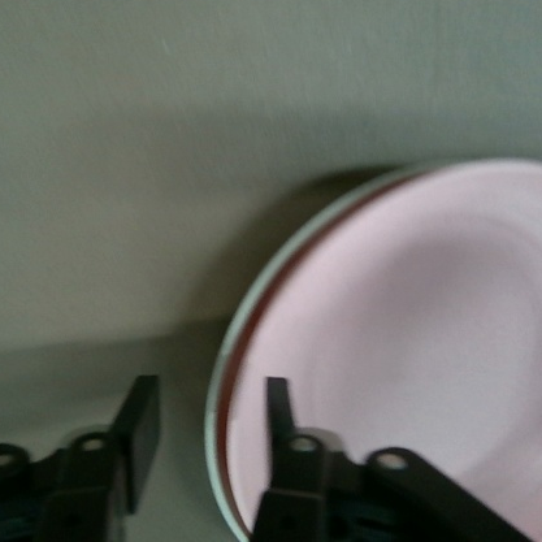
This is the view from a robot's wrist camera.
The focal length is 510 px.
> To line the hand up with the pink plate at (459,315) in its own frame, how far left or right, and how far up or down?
right: 0.104 m, up: 0.023 m
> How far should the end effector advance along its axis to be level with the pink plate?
around 0.055 m
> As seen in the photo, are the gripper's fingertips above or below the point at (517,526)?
above
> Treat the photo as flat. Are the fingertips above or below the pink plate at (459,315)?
below
